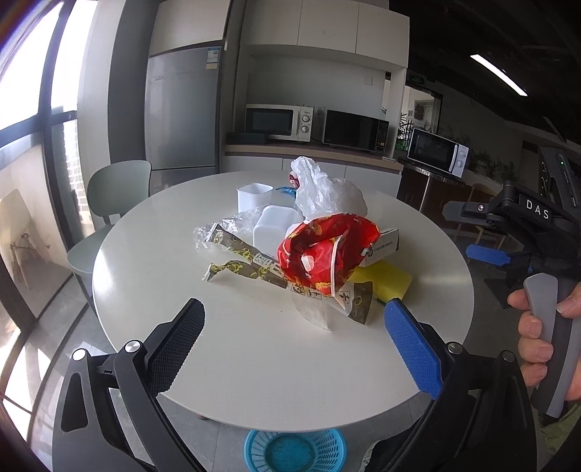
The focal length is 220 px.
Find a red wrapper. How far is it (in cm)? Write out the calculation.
Location: (307, 246)
Edges: (297, 283), (351, 214)
Size in pixels = √((351 - 297)² + (283 - 214)²) = 88 px
Real size ≈ 8.9 cm
Depth = focal length × real size / size in pixels = 220 × 8.9 / 88 = 22.2 cm
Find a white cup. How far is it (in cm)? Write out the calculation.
Location: (253, 195)
Edges: (238, 200), (273, 190)
Size in pixels = √((273 - 238)² + (200 - 190)²) = 36 px
Real size ≈ 6.8 cm
Depth = focal length × real size / size in pixels = 220 × 6.8 / 36 = 41.6 cm
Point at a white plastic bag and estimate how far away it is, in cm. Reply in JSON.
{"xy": [321, 195], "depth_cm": 26.4}
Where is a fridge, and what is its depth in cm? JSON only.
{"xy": [182, 107], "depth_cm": 100.8}
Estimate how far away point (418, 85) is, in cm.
285.2
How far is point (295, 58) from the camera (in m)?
1.345
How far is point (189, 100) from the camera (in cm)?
99.7
